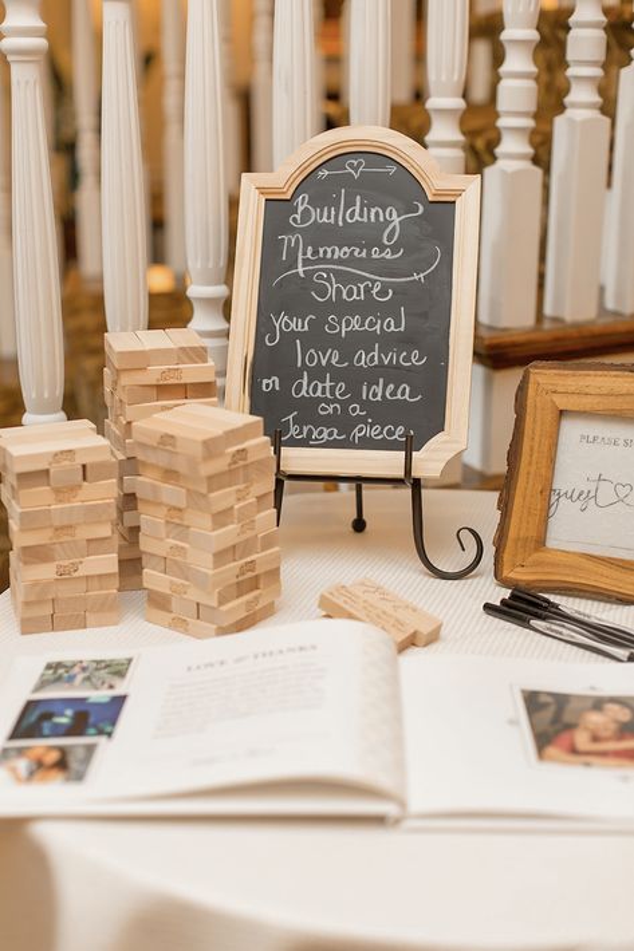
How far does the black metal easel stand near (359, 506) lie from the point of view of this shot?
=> 1327 millimeters
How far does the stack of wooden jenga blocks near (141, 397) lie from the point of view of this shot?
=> 1198 millimeters
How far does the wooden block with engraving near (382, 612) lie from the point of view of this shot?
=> 1132 millimeters
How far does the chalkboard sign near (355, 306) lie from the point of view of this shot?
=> 1268 millimeters
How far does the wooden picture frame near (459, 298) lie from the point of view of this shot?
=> 1245 millimeters
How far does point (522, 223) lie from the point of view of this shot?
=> 1541 millimeters
